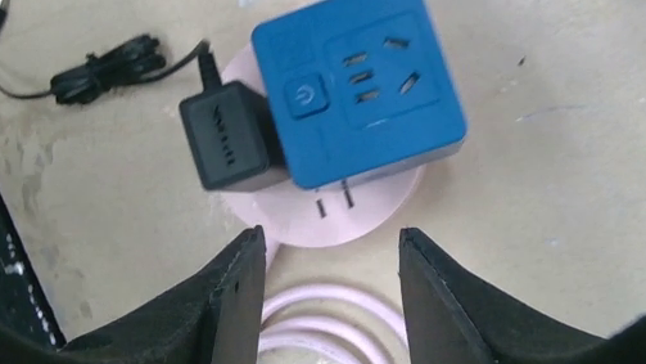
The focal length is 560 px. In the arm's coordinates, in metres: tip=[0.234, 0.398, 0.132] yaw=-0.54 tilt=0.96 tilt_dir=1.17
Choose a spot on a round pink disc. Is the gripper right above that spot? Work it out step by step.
Round pink disc: at (337, 211)
Going straight down, the gripper lands at: (375, 232)
Error right in the image ~ -0.017 m
Error up in the image ~ 0.009 m
Image right, in the arm's axes = (cos(yaw), sin(yaw)) = (cos(-0.54), sin(-0.54)) = (0.858, -0.514)
Image up, in the arm's axes = (-sin(yaw), cos(yaw)) = (0.514, 0.858)
Move = error right * image right + error up * image up = -0.017 * (0.858, -0.514) + 0.009 * (0.514, 0.858) = (-0.010, 0.016) m
Goal = tip + move = (0.234, 0.398) + (-0.010, 0.016) = (0.224, 0.414) m
Length of the move = sqrt((-0.010)**2 + 0.016**2) = 0.019 m
Lined up (within 0.02 m)? 0.019 < 0.02, so yes
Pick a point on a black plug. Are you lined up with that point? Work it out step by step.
Black plug: at (227, 140)
Going straight down, the gripper lands at: (375, 232)
Error right in the image ~ -0.045 m
Error up in the image ~ 0.032 m
Image right, in the arm's axes = (cos(yaw), sin(yaw)) = (cos(-0.54), sin(-0.54)) = (0.858, -0.514)
Image up, in the arm's axes = (-sin(yaw), cos(yaw)) = (0.514, 0.858)
Move = error right * image right + error up * image up = -0.045 * (0.858, -0.514) + 0.032 * (0.514, 0.858) = (-0.022, 0.051) m
Goal = tip + move = (0.234, 0.398) + (-0.022, 0.051) = (0.212, 0.449) m
Length of the move = sqrt((-0.022)**2 + 0.051**2) = 0.056 m
Lined up (within 0.02 m)? 0.056 >= 0.02, so no
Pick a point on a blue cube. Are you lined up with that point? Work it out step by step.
Blue cube: at (362, 82)
Going straight down, the gripper lands at: (375, 232)
Error right in the image ~ 0.003 m
Error up in the image ~ 0.049 m
Image right, in the arm's axes = (cos(yaw), sin(yaw)) = (cos(-0.54), sin(-0.54)) = (0.858, -0.514)
Image up, in the arm's axes = (-sin(yaw), cos(yaw)) = (0.514, 0.858)
Move = error right * image right + error up * image up = 0.003 * (0.858, -0.514) + 0.049 * (0.514, 0.858) = (0.028, 0.041) m
Goal = tip + move = (0.234, 0.398) + (0.028, 0.041) = (0.262, 0.439) m
Length of the move = sqrt(0.028**2 + 0.041**2) = 0.050 m
Lined up (within 0.02 m)? 0.050 >= 0.02, so no
